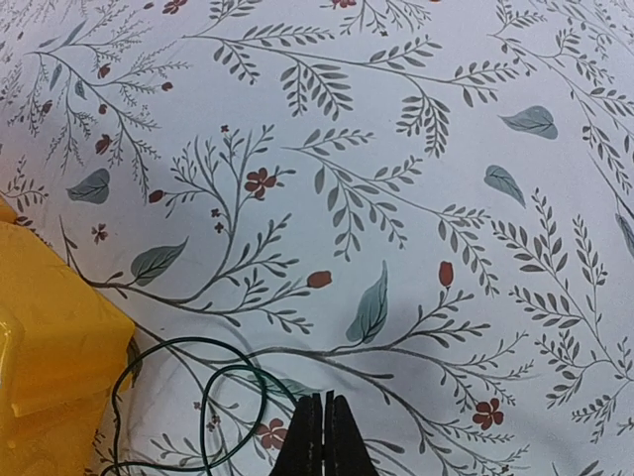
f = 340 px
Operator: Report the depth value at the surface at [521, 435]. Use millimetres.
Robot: 111 mm
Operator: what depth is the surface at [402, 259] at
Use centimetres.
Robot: 12.9 cm
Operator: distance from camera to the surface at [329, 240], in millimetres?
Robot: 133 mm
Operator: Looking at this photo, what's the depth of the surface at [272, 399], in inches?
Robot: 4.9 in
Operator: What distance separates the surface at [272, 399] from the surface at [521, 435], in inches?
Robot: 4.3 in
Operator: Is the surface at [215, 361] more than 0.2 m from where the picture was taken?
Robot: no
